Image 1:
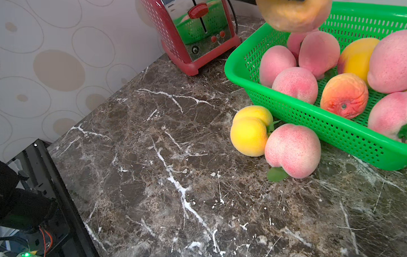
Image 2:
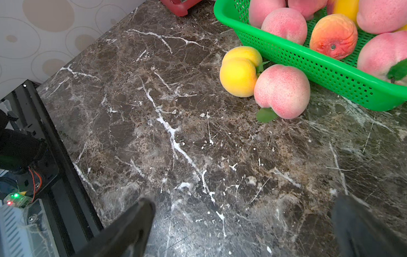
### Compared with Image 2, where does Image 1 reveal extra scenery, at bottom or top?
top

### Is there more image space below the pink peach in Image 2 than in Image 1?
yes

